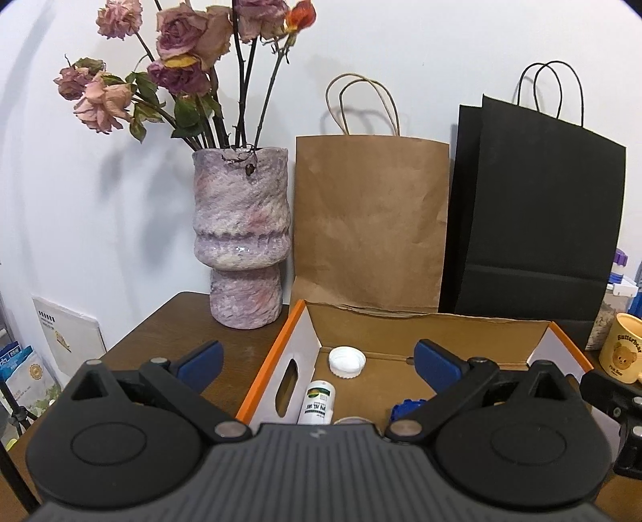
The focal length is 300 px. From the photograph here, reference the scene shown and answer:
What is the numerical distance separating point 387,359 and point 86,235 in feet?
2.295

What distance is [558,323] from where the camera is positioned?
318 mm

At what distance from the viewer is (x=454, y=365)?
99mm

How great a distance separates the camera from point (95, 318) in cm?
64.1

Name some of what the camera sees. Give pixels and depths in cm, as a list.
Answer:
- small white bottle (319, 404): 24.6 cm
- counter (169, 333): 38.1 cm
- vase (241, 241): 35.1 cm
- white cap (347, 361): 32.5 cm
- cardboard box (305, 341): 32.3 cm

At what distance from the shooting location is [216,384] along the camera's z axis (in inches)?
11.79

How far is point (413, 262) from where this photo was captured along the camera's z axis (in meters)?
0.371

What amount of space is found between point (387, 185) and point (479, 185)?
0.116 meters

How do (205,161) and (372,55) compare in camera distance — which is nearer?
(205,161)

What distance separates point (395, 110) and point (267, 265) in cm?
27.4

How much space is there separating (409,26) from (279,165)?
29.9 cm

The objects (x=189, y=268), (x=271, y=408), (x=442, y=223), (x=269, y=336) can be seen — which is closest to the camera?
(x=271, y=408)

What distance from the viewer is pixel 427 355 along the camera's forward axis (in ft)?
0.400

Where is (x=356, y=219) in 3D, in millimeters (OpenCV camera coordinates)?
(48, -63, 379)

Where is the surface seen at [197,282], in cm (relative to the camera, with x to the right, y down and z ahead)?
(-22.9, 2.7, 53.2)

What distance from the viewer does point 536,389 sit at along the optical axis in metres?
0.076

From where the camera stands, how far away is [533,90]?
318 mm

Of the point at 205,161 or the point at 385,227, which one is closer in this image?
the point at 205,161
